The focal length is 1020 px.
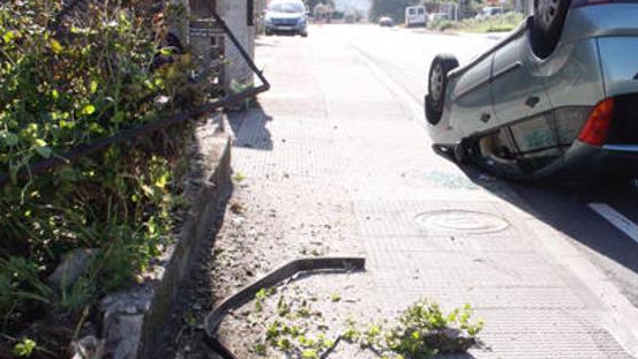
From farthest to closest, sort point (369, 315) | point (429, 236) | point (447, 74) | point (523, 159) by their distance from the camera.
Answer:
point (447, 74), point (523, 159), point (429, 236), point (369, 315)

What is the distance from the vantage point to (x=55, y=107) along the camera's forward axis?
16.3 feet

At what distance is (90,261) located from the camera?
4623mm

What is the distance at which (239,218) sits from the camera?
768 cm

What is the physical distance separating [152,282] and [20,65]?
4.07 ft

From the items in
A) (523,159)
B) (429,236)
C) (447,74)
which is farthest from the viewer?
(447,74)

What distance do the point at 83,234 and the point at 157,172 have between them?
634 millimetres

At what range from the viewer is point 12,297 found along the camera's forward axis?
430 cm

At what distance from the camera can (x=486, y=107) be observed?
932cm

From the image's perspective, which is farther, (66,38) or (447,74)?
(447,74)

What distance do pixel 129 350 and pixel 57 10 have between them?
7.00 feet

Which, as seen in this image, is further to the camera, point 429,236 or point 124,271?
point 429,236

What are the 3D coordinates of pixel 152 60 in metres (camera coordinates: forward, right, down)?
(5.52, -0.88, -0.63)

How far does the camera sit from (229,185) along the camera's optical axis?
28.6 ft

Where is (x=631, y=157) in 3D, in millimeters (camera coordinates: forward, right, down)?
(7743, 2393, -170)

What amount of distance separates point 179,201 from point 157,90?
0.87m

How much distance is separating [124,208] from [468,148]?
5.57 m

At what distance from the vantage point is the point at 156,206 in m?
5.65

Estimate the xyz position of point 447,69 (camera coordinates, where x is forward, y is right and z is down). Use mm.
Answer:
(10825, 1354, -1158)

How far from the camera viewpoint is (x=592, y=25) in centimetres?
742

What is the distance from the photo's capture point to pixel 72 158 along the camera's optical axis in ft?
14.9

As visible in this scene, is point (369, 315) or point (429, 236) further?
point (429, 236)

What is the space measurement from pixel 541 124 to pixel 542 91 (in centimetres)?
31
